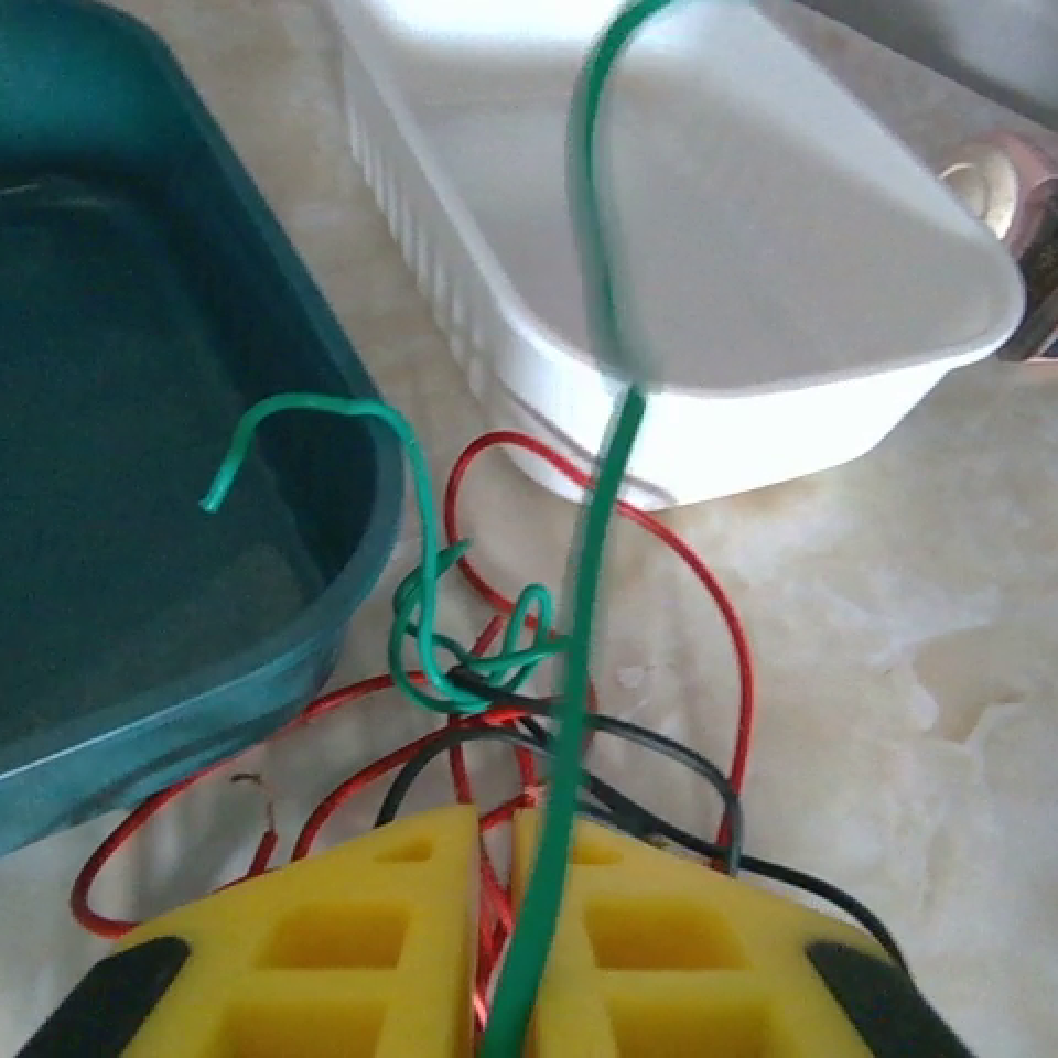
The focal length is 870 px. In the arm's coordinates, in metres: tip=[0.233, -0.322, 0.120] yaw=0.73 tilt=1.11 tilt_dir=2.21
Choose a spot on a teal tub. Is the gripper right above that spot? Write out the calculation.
Teal tub: pixel (327, 596)
Spot straight below the gripper: (401, 1007)
Gap right in the image: about -0.023 m
Gap up in the image: about 0.057 m
Image right, in the arm's axes = (cos(yaw), sin(yaw)) = (cos(0.73), sin(0.73)) = (0.745, 0.667)
Image up, in the arm's axes = (-sin(yaw), cos(yaw)) = (-0.667, 0.745)
Move = gap right * image right + gap up * image up = -0.023 * (0.745, 0.667) + 0.057 * (-0.667, 0.745) = (-0.055, 0.027) m
New position = tip + move = (0.233, -0.322) + (-0.055, 0.027) = (0.178, -0.295) m
Length of the move = sqrt((-0.055)^2 + 0.027^2) = 0.061 m
Lined up (within 0.02 m)? 0.061 >= 0.02, so no
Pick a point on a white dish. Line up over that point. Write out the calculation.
White dish: pixel (770, 243)
Spot straight below the gripper: (401, 1007)
Gap right in the image: about 0.125 m
Gap up in the image: about 0.269 m
Image right, in the arm's axes = (cos(yaw), sin(yaw)) = (cos(0.73), sin(0.73)) = (0.745, 0.667)
Image up, in the arm's axes = (-sin(yaw), cos(yaw)) = (-0.667, 0.745)
Move = gap right * image right + gap up * image up = 0.125 * (0.745, 0.667) + 0.269 * (-0.667, 0.745) = (-0.086, 0.284) m
New position = tip + move = (0.233, -0.322) + (-0.086, 0.284) = (0.147, -0.038) m
Length of the move = sqrt((-0.086)^2 + 0.284^2) = 0.297 m
Lined up to begin with (within 0.02 m)? 0.297 >= 0.02, so no
